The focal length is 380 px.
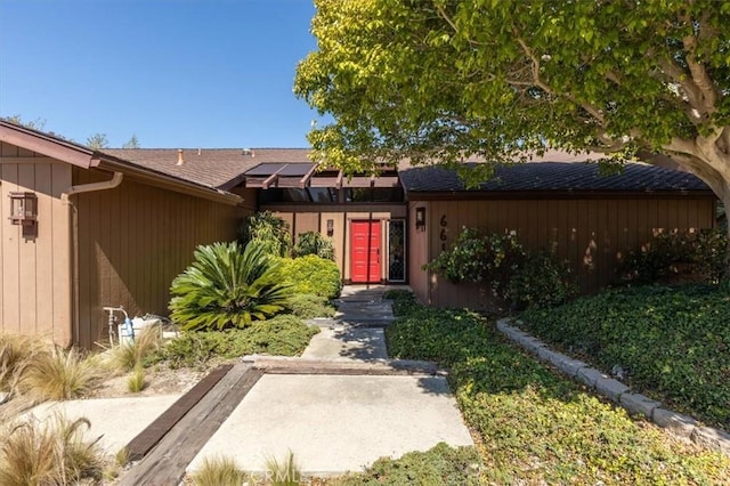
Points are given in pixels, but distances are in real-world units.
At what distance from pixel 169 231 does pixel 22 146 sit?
3.00 metres

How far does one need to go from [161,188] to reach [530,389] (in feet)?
22.7

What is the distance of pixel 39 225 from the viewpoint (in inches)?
195

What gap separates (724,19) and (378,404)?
16.0ft

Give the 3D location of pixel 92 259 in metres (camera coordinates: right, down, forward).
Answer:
(-3.89, 0.24, 5.38)

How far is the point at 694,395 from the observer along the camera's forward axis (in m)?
3.36

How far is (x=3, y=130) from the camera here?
4.74 m

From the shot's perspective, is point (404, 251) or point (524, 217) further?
point (404, 251)

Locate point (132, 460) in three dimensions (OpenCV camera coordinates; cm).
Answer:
(-180, 168, 291)

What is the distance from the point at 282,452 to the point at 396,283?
367 inches

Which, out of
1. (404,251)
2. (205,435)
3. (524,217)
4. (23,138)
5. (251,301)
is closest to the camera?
(205,435)

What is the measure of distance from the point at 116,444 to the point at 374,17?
4.70 m

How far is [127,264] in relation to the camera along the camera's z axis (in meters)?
6.14

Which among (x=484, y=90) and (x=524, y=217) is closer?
(x=484, y=90)

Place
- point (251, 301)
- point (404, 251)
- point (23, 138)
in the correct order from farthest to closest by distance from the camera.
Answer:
point (404, 251) > point (251, 301) > point (23, 138)

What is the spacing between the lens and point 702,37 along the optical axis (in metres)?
3.76

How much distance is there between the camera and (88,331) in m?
5.27

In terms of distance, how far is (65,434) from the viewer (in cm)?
277

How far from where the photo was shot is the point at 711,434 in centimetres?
298

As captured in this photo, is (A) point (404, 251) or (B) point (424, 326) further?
(A) point (404, 251)

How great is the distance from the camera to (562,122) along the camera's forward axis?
4.99 meters

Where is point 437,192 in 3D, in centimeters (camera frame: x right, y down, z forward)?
(154, -108, 800)

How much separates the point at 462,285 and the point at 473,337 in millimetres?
2878
